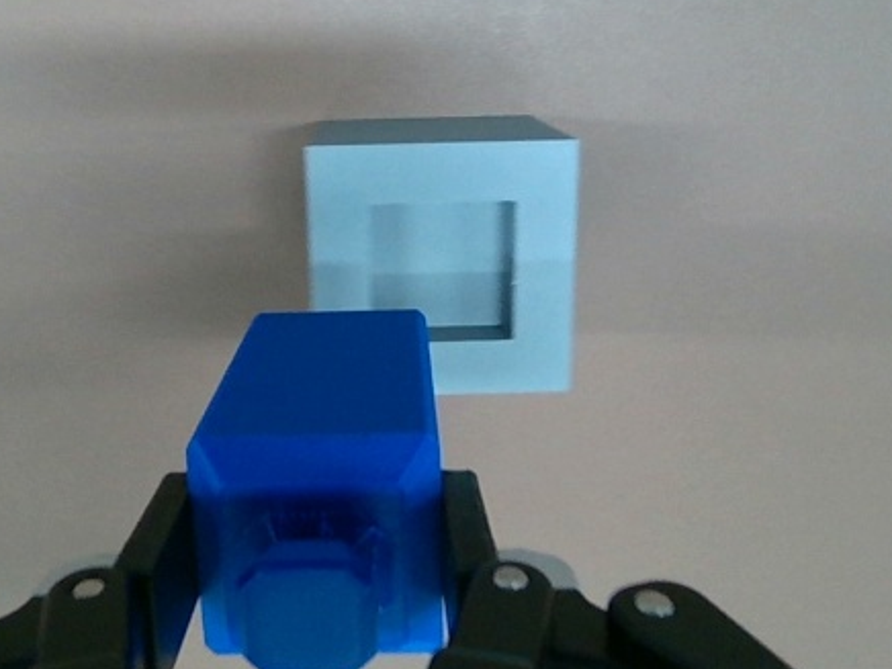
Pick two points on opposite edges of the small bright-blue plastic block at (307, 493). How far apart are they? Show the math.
Actual span ~ 4.4 cm
Edge pixels: (192, 497), (441, 490)
Apparent span = sqrt((441 - 192)**2 + (497 - 490)**2) = 249 px
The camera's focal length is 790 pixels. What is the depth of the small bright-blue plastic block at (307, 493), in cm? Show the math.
Depth = focal length * actual span / apparent span = 790 * 4.4 / 249 = 14.0 cm
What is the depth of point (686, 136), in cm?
34.3
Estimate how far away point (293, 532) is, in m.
0.135
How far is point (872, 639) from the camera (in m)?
0.402
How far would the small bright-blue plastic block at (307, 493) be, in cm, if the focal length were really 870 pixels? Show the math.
Depth = focal length * actual span / apparent span = 870 * 4.4 / 249 = 15.4 cm
